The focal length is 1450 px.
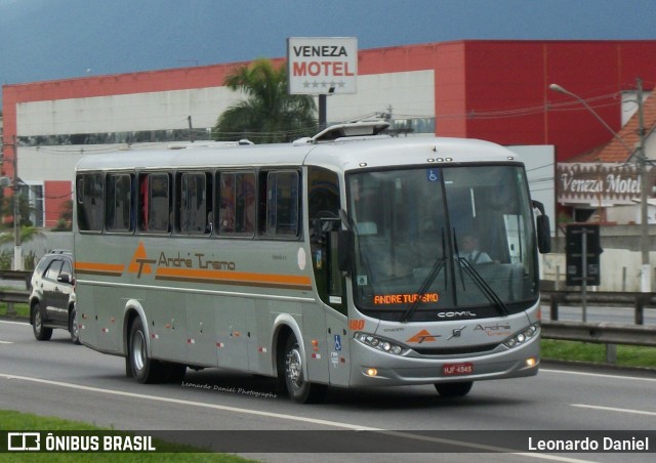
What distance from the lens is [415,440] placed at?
12930mm

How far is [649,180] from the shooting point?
6394 centimetres

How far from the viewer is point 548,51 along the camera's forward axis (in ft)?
233

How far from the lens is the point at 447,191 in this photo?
15.5 m

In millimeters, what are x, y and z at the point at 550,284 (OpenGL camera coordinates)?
(7105, -1682, -46250)

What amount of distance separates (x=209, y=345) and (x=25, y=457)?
22.8 feet

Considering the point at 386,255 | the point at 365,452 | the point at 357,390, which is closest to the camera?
the point at 365,452

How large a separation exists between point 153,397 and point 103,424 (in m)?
3.06

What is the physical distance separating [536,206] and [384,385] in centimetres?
279

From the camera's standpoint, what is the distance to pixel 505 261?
15.5 m

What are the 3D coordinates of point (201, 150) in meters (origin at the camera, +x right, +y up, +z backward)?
(-1.65, 1.06, -18.91)

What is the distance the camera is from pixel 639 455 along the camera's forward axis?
11.7m

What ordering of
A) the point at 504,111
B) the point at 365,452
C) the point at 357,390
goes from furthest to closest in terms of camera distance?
the point at 504,111, the point at 357,390, the point at 365,452

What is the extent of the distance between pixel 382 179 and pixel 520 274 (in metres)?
1.80

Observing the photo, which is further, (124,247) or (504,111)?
(504,111)

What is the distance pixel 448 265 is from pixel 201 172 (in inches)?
177

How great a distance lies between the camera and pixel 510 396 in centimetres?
1670

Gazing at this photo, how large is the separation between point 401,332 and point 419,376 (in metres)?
0.50

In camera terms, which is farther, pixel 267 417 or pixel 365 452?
pixel 267 417

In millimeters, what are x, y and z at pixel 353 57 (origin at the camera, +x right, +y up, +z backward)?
(918, 6348, -53031)

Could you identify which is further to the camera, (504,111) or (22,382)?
(504,111)

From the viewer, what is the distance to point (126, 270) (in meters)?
20.4

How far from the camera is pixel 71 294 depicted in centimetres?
2945
